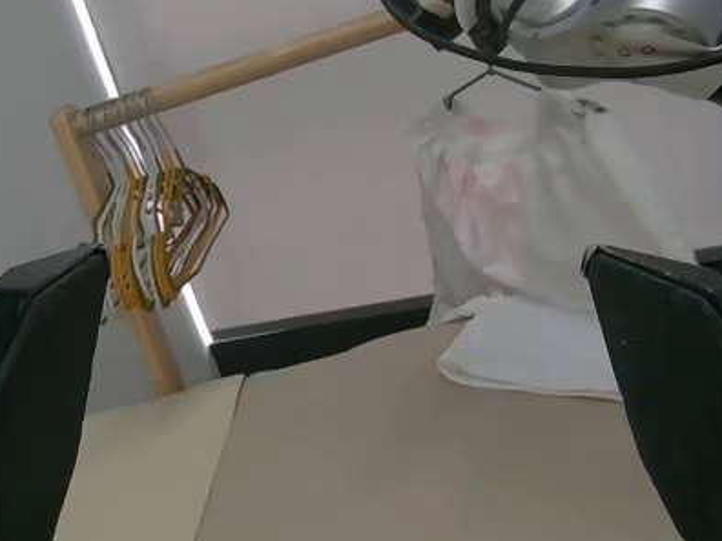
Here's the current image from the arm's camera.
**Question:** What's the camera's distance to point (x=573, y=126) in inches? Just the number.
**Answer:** 24.5

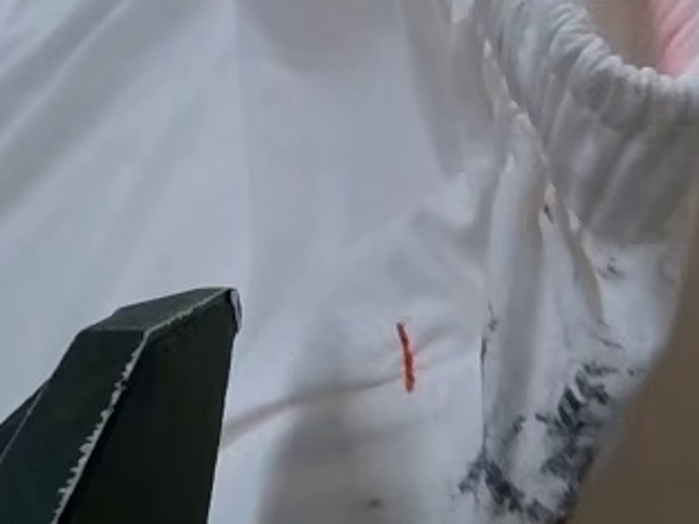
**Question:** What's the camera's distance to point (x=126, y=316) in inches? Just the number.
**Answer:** 3.5

